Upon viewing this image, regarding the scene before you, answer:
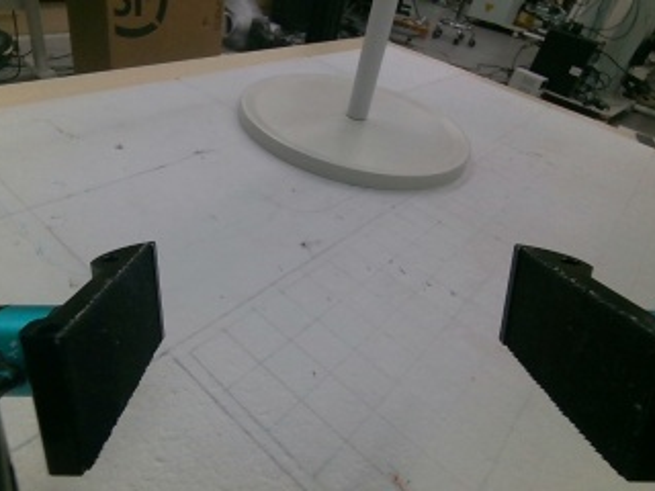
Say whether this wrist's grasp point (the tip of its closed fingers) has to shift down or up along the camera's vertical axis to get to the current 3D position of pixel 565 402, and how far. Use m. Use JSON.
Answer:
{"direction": "down", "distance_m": 0.020}

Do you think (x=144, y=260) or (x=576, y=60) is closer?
(x=144, y=260)

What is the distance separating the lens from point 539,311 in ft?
0.294

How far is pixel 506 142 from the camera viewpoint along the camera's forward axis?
0.497m

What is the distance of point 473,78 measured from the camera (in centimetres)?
71.0

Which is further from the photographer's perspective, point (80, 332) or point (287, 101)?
point (287, 101)

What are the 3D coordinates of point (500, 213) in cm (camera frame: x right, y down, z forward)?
(13.4, -2.5, 35.9)

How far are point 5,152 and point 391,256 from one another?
0.260 metres

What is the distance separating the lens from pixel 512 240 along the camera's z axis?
0.328 meters

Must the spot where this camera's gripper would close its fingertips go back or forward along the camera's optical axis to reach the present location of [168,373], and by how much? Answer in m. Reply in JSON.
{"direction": "forward", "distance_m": 0.063}

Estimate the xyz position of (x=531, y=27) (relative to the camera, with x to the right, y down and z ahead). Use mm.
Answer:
(1635, -1765, 3728)

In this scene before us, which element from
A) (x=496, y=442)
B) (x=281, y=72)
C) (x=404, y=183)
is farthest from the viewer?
(x=281, y=72)

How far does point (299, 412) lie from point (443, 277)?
134 millimetres

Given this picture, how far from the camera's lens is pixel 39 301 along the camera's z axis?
0.188m

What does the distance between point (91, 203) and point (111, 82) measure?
20.4 cm

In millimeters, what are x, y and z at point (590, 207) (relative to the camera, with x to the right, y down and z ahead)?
(226, -33, 404)

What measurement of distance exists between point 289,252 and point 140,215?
9.1 centimetres

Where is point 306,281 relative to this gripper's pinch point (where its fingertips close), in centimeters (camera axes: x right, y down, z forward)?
(-1.2, 1.2, 12.8)

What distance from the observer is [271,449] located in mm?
163

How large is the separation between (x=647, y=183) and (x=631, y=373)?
1.669 feet

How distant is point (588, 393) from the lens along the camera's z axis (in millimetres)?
77

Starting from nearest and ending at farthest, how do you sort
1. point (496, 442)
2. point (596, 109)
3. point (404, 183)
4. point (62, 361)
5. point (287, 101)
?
1. point (62, 361)
2. point (496, 442)
3. point (404, 183)
4. point (287, 101)
5. point (596, 109)

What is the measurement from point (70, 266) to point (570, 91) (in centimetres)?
282.3

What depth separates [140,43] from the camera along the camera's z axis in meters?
1.402

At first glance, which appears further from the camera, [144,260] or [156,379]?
[156,379]

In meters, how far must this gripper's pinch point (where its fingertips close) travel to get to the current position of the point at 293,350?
0.098

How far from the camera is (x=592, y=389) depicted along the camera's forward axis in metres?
0.077
